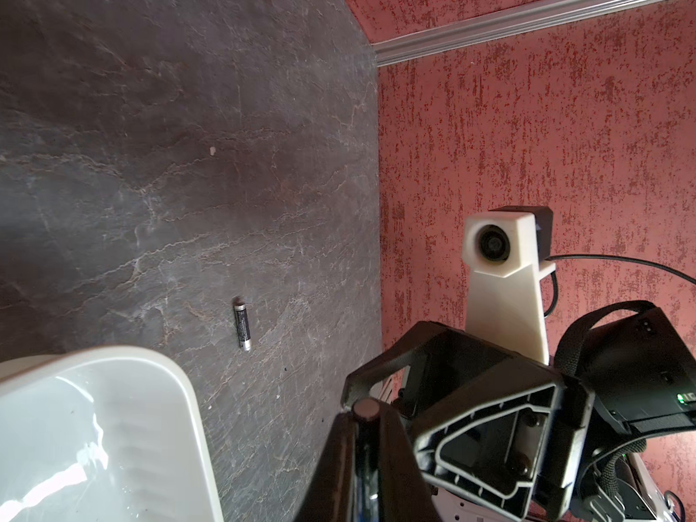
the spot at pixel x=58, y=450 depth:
0.165 m
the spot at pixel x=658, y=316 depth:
0.162 m
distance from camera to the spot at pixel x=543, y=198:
0.579 m
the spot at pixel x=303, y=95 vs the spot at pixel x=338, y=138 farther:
The spot at pixel x=338, y=138
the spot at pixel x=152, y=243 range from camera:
0.210 m
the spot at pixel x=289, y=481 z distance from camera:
0.361 m
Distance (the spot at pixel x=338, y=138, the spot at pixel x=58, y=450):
0.432 m
